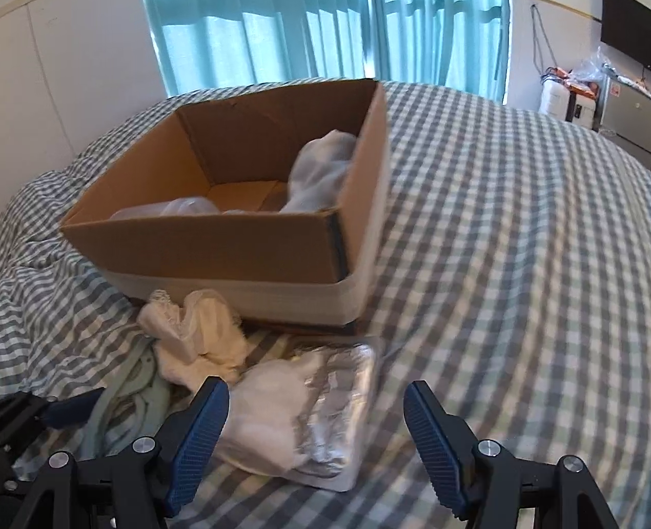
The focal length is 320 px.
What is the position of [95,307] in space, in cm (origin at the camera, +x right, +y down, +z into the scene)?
(-22.6, 3.6, 24.7)

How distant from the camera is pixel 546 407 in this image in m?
0.132

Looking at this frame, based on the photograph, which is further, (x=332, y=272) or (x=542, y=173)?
(x=542, y=173)

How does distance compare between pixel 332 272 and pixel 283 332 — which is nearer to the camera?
pixel 332 272

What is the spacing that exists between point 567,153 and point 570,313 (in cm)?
25.4

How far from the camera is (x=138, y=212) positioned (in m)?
0.211

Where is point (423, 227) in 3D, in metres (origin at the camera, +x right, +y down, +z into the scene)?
(0.085, -0.033, 0.265)

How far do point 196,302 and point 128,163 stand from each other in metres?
0.174

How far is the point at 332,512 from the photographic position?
0.124 m

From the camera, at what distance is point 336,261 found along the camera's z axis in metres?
0.146

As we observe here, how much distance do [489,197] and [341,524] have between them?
293 mm

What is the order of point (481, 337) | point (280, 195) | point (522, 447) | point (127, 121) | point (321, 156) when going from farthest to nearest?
point (127, 121)
point (280, 195)
point (321, 156)
point (481, 337)
point (522, 447)

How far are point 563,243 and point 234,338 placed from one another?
0.268m

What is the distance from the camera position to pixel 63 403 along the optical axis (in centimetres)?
15.2

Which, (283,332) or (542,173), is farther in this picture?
(542,173)

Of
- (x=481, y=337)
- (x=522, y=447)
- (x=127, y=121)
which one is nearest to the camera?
(x=522, y=447)

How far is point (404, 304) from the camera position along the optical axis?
0.217m

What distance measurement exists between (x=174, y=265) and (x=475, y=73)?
2303 mm

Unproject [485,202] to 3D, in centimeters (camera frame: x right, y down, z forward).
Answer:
(15.3, -6.2, 27.0)

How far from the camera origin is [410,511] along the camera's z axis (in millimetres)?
112

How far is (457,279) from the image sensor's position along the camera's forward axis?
21.9 cm

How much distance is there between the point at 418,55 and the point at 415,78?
0.172 meters

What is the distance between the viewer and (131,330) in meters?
0.230
